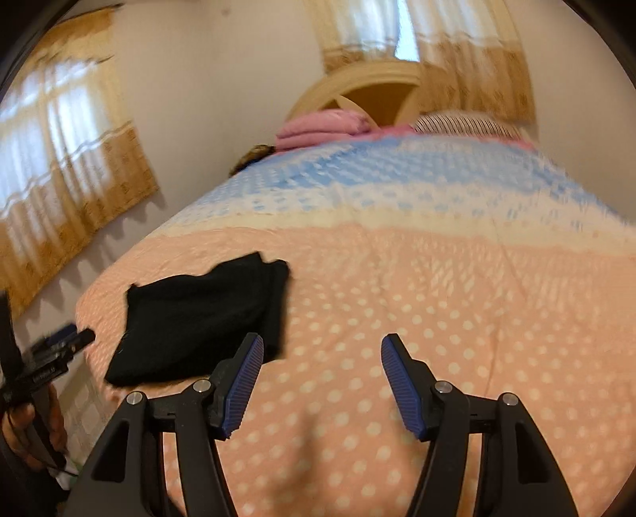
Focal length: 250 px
[INFO] 3D distance between point 156,313 and point 303,80: 1963 mm
[INFO] point 493,232 depth: 291 mm
[INFO] point 307,372 observed depth: 192 mm
[INFO] point 210,411 distance from viewpoint: 65 mm
[INFO] point 431,208 range from camera: 384 mm
[INFO] point 233,345 or point 156,313 farther away: point 156,313
